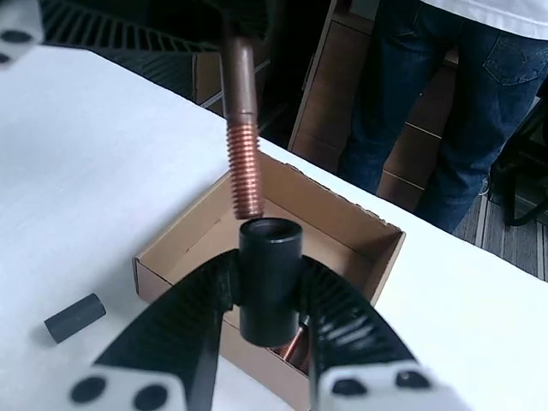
the loose black sleeve @ (74, 318) distance from viewpoint (cm) ... 26.1
estimated width of the loose black sleeve @ (74, 318) (cm) ... 1.7
